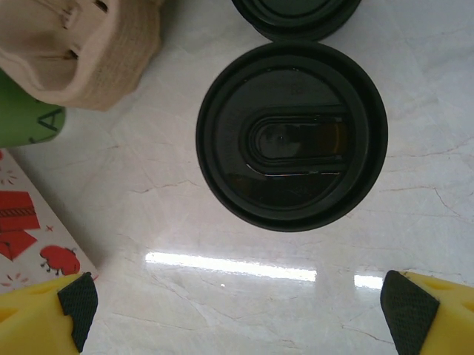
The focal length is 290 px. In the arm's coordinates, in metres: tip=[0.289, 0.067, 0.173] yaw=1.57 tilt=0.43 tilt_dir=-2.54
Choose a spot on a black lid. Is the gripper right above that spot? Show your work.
Black lid: pixel (292, 136)
Going straight down, the gripper lands at: (284, 198)
Offset right in the picture: about 0.013 m
Offset up in the picture: about 0.049 m
Picture right, in the arm's axes = (cos(yaw), sin(yaw)) = (cos(1.57), sin(1.57)) = (0.001, 1.000)
Picture up, in the arm's axes = (-sin(yaw), cos(yaw)) = (-1.000, 0.001)
Move = offset right * picture right + offset up * picture up = 0.013 * (0.001, 1.000) + 0.049 * (-1.000, 0.001) = (-0.049, 0.013) m
New position = tip + move = (0.289, 0.067) + (-0.049, 0.013) = (0.240, 0.080) m
Length of the move = sqrt((-0.049)^2 + 0.013^2) = 0.051 m
Lined up (within 0.02 m)? 0.051 >= 0.02, so no
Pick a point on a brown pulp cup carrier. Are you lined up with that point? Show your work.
Brown pulp cup carrier: pixel (72, 58)
Going straight down, the gripper lands at: (284, 198)
Offset right in the picture: about -0.165 m
Offset up in the picture: about 0.117 m
Picture right, in the arm's axes = (cos(yaw), sin(yaw)) = (cos(1.57), sin(1.57)) = (0.001, 1.000)
Picture up, in the arm's axes = (-sin(yaw), cos(yaw)) = (-1.000, 0.001)
Move = offset right * picture right + offset up * picture up = -0.165 * (0.001, 1.000) + 0.117 * (-1.000, 0.001) = (-0.117, -0.165) m
New position = tip + move = (0.289, 0.067) + (-0.117, -0.165) = (0.172, -0.098) m
Length of the move = sqrt((-0.117)^2 + (-0.165)^2) = 0.202 m
Lined up (within 0.02 m)? 0.202 >= 0.02, so no
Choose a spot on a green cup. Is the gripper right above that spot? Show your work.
Green cup: pixel (30, 121)
Going straight down, the gripper lands at: (284, 198)
Offset right in the picture: about -0.221 m
Offset up in the picture: about 0.070 m
Picture right, in the arm's axes = (cos(yaw), sin(yaw)) = (cos(1.57), sin(1.57)) = (0.001, 1.000)
Picture up, in the arm's axes = (-sin(yaw), cos(yaw)) = (-1.000, 0.001)
Move = offset right * picture right + offset up * picture up = -0.221 * (0.001, 1.000) + 0.070 * (-1.000, 0.001) = (-0.070, -0.221) m
New position = tip + move = (0.289, 0.067) + (-0.070, -0.221) = (0.219, -0.154) m
Length of the move = sqrt((-0.070)^2 + (-0.221)^2) = 0.232 m
Lined up (within 0.02 m)? 0.232 >= 0.02, so no
